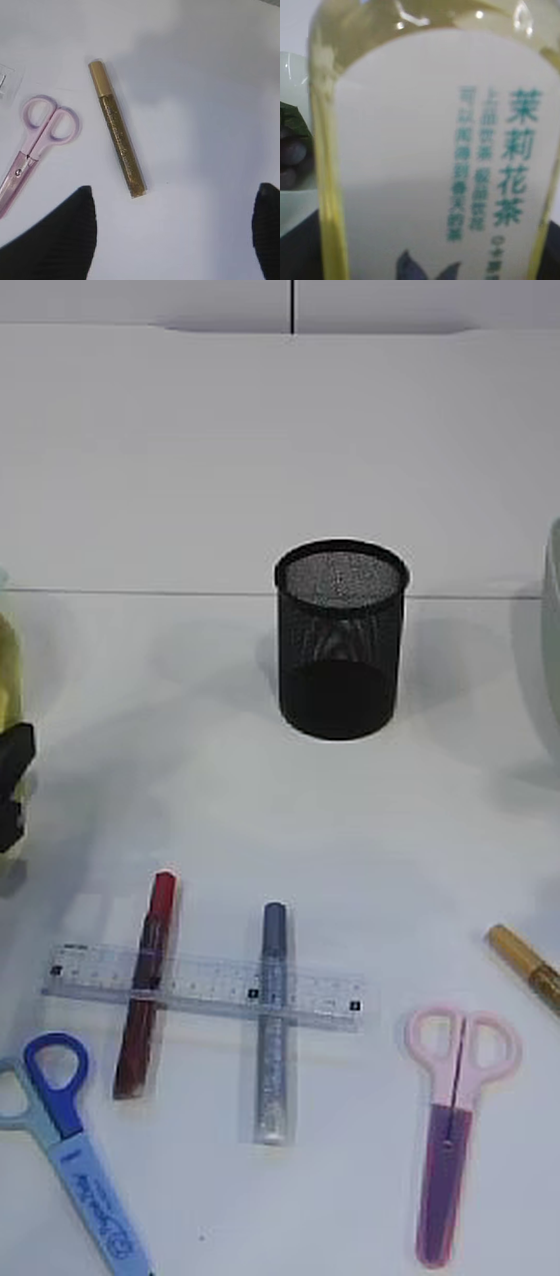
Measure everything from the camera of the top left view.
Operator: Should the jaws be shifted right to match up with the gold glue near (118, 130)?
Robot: no
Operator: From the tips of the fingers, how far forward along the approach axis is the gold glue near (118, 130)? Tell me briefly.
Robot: Estimated 16.0 centimeters.
